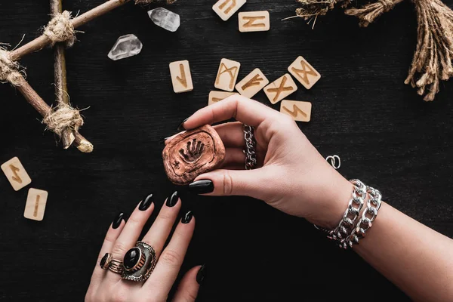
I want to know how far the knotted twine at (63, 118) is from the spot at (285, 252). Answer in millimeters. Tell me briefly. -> Just about 267 mm.
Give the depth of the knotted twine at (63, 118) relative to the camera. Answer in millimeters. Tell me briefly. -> Looks like 532 mm.
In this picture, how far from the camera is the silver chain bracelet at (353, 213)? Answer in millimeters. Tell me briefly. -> Close to 529 mm.
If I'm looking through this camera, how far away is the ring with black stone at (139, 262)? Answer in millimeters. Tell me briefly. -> 554 mm.
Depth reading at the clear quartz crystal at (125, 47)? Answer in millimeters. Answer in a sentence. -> The clear quartz crystal at (125, 47) sits about 593 mm away.
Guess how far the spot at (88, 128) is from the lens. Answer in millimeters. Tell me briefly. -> About 603 mm from the camera.
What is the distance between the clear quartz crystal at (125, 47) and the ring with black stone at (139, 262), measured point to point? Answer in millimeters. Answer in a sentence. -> It's about 224 mm.
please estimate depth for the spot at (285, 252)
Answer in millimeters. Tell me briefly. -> Approximately 598 mm.
